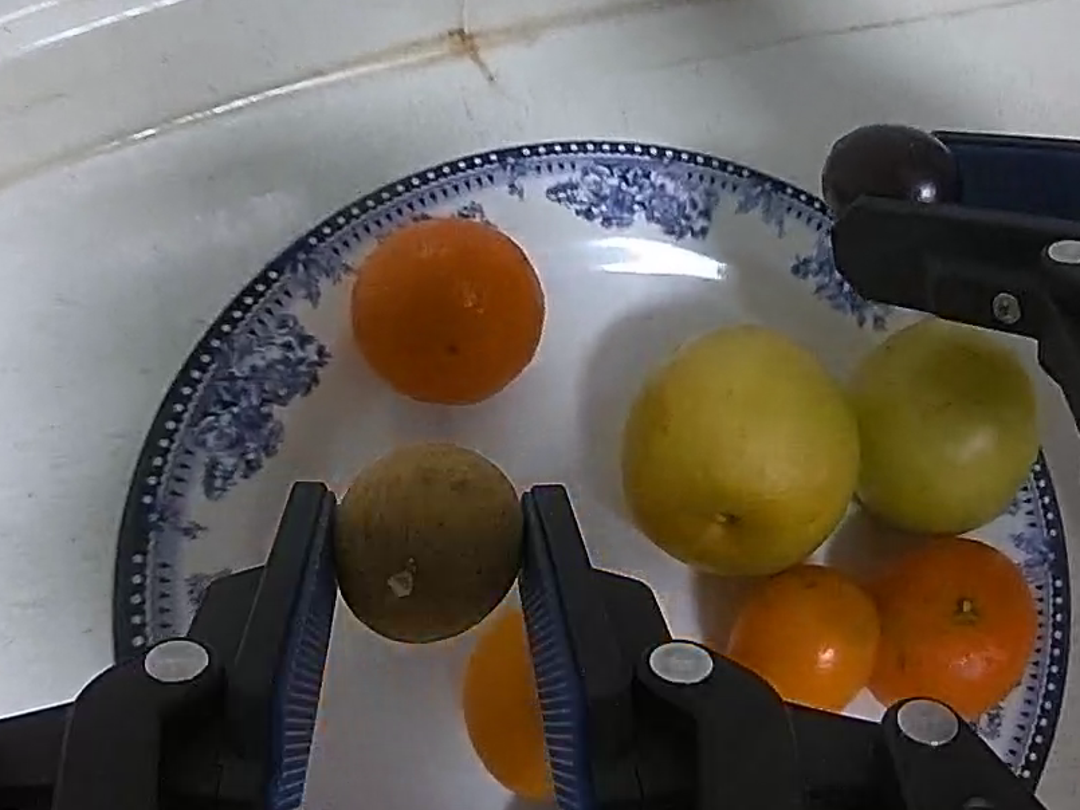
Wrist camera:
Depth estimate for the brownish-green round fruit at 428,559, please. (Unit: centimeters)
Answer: ~10.5 centimeters
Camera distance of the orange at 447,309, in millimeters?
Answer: ~162 millimeters
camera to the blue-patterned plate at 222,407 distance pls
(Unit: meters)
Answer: ~0.175 meters
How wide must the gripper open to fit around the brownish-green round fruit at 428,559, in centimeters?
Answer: ~2.6 centimeters
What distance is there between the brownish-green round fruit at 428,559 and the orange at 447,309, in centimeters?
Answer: ~6.6 centimeters
